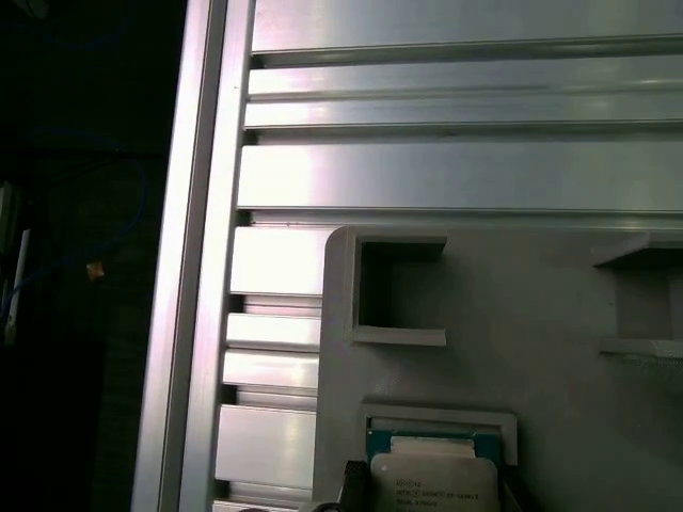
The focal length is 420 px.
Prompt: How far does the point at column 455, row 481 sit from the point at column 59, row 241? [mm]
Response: Around 1366 mm

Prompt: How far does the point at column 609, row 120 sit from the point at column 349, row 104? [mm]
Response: Around 113 mm

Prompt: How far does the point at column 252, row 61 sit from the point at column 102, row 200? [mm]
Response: Around 1193 mm

